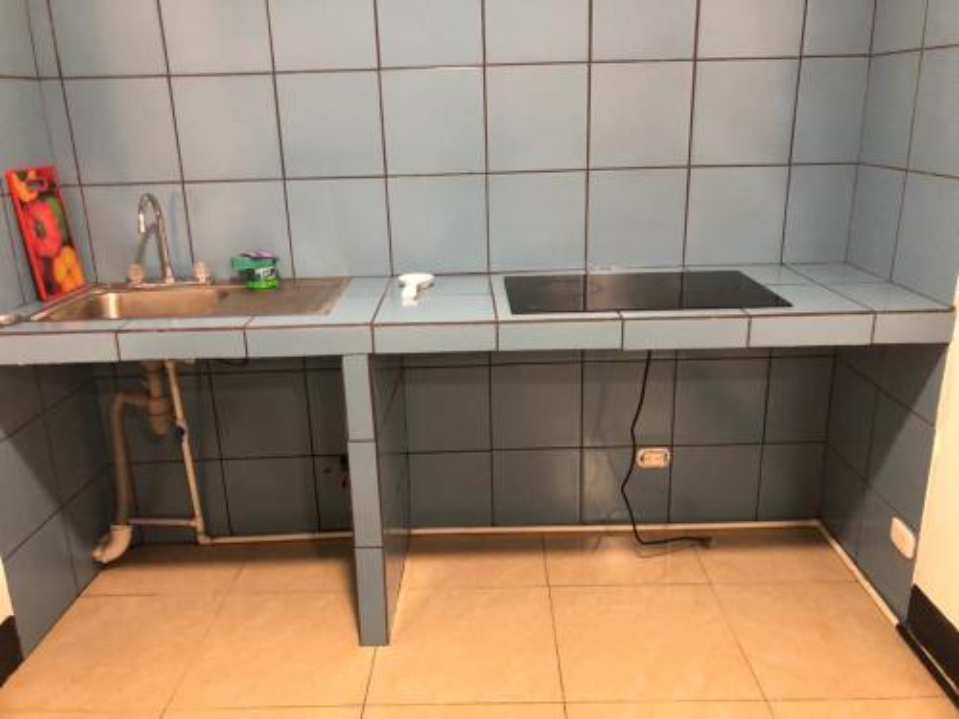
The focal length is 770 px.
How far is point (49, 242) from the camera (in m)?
1.967
